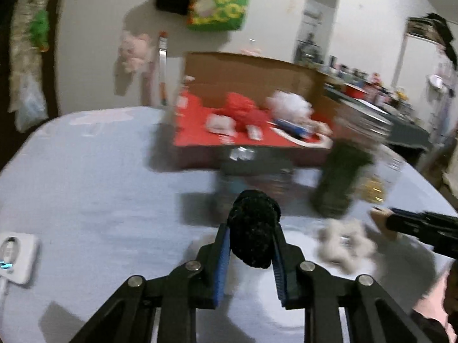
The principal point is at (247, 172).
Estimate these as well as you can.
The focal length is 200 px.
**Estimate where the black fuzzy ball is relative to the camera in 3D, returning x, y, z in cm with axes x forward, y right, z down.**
11.3, 0.3, 2.0

